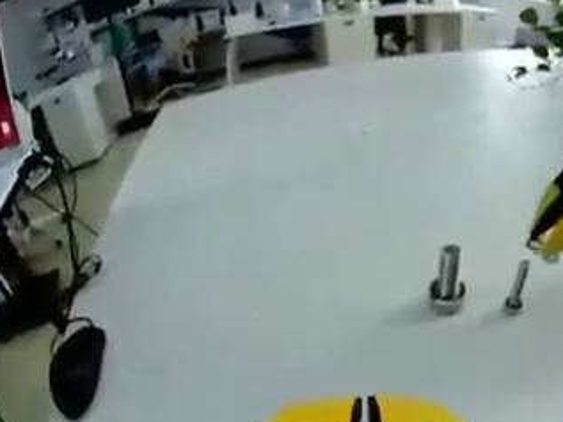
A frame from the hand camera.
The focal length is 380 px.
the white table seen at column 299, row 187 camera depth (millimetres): 562
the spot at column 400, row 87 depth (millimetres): 878
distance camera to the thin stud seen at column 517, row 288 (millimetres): 289
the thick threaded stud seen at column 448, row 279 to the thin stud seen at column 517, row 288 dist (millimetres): 70
